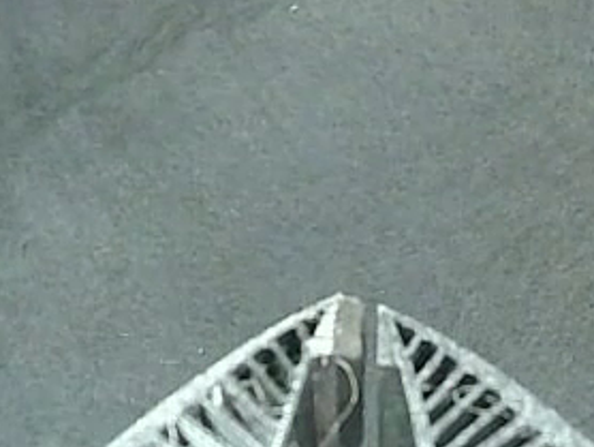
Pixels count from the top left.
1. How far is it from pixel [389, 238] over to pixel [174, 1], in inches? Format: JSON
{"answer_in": 4.1}
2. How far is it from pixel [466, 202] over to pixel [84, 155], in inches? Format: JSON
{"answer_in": 4.3}
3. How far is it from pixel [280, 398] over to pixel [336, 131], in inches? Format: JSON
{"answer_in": 6.8}
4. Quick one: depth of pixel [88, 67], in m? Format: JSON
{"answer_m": 0.294}
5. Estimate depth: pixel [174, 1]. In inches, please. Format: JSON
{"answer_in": 12.0}
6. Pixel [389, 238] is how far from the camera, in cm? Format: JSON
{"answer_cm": 27.0}
